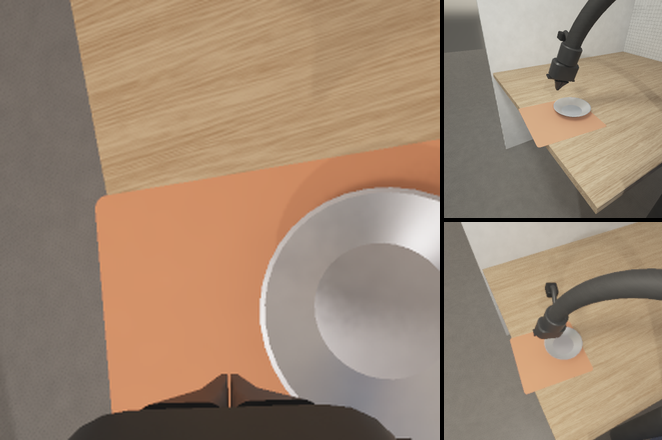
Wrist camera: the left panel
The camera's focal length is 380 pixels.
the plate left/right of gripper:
right
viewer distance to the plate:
24 centimetres
